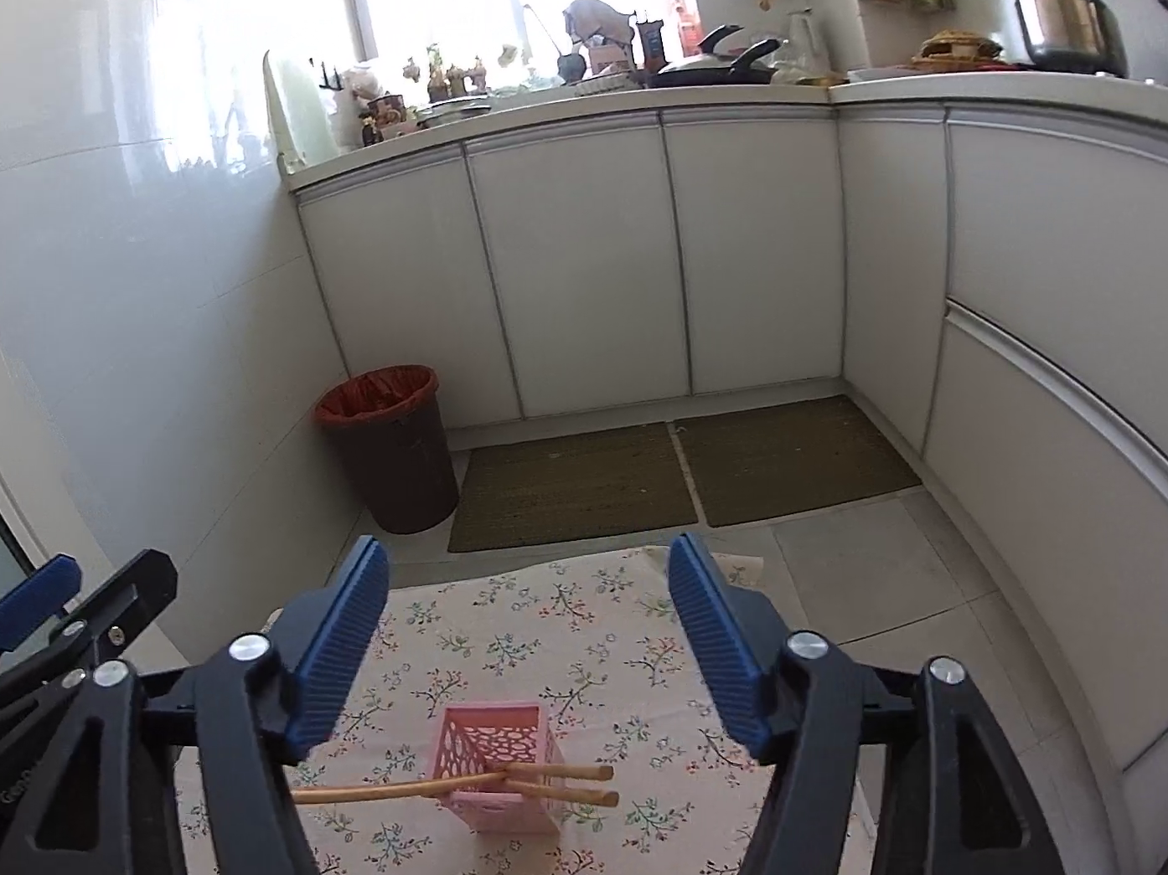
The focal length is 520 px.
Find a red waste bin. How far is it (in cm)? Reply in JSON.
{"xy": [382, 426], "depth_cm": 93.1}
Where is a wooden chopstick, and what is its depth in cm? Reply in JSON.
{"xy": [438, 785], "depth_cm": 25.2}
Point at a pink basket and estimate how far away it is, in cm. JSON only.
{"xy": [480, 733], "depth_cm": 32.8}
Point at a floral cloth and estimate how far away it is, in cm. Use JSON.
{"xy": [582, 635], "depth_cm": 45.8}
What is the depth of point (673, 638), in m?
0.437
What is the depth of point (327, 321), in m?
1.122
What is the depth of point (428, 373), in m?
1.053
